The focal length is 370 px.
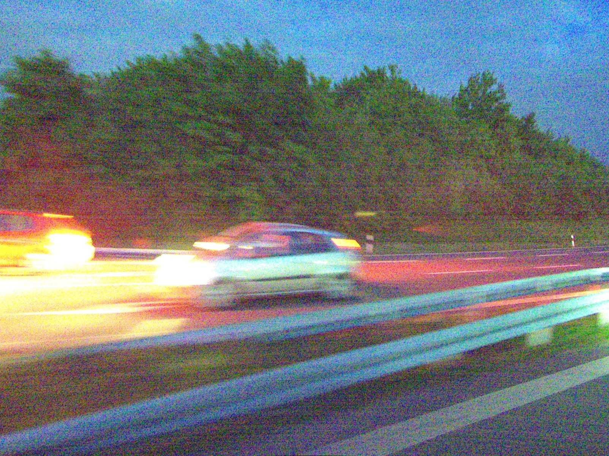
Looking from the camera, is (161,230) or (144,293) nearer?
(144,293)

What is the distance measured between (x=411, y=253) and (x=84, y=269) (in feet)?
56.5

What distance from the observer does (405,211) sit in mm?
28504

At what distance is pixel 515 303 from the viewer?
26.5 ft

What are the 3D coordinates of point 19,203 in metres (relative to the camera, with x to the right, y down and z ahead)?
(-17.09, -1.43, 22.91)

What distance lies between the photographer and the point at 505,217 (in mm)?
34854

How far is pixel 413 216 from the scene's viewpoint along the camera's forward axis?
28388mm

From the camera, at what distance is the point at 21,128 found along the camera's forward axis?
70.1ft

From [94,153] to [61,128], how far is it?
3.25m

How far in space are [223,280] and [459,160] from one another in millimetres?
36956

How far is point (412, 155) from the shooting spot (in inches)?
1154

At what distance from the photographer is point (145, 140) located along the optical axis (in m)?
23.6

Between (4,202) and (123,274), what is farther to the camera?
(4,202)

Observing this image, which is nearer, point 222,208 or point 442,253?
point 442,253

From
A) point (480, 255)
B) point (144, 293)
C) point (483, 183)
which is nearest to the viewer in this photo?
point (144, 293)

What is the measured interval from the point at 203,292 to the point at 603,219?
167ft

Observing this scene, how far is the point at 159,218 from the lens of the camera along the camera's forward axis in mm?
22095

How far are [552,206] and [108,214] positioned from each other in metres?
39.8

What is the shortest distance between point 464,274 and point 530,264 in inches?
222

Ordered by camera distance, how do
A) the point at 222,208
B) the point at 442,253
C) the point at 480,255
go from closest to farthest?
the point at 480,255 < the point at 442,253 < the point at 222,208

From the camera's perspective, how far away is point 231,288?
21.5 ft

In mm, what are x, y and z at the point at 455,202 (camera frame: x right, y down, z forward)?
(12041, -1950, 29687)

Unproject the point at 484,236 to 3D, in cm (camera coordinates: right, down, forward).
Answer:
(1489, 66, 3064)
